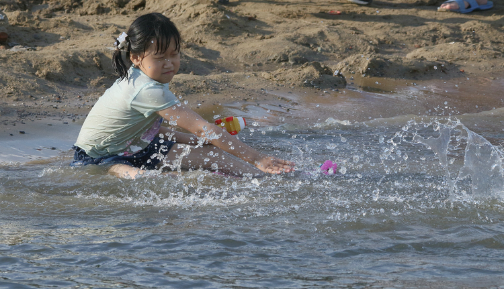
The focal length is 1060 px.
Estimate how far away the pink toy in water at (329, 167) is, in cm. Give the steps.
Opposite edges: (320, 167), (337, 167)
Physical size ≈ 12.5 cm
Apparent size = 337 − 320 = 17 px
Depth = focal length × physical size ÷ apparent size = 1060 × 12.5 ÷ 17 = 779.4 cm
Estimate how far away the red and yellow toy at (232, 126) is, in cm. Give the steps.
Opposite edges: (215, 124), (244, 118)
Physical size ≈ 23.5 cm
Apparent size = √((244 − 215)² + (124 − 118)²) = 30 px
Depth = focal length × physical size ÷ apparent size = 1060 × 23.5 ÷ 30 = 830.3 cm
